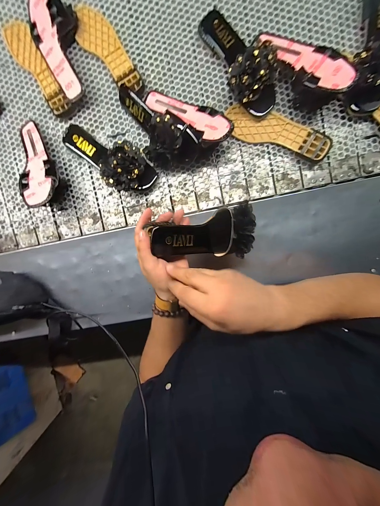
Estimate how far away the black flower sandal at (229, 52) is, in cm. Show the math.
Endpoints: (203, 17), (269, 111)
Physical size ≈ 25.4 cm
Size in pixels = √((269 - 203)² + (111 - 17)²) = 115 px
Focal length ≈ 180 px
Distance = focal length · physical size / size in pixels = 180 · 25.4 / 115 = 39.8 cm
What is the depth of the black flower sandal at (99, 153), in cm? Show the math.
Endpoints: (65, 132), (154, 182)
Physical size ≈ 24.8 cm
Size in pixels = √((154 - 65)² + (182 - 132)²) = 102 px
Distance = focal length · physical size / size in pixels = 180 · 24.8 / 102 = 43.8 cm
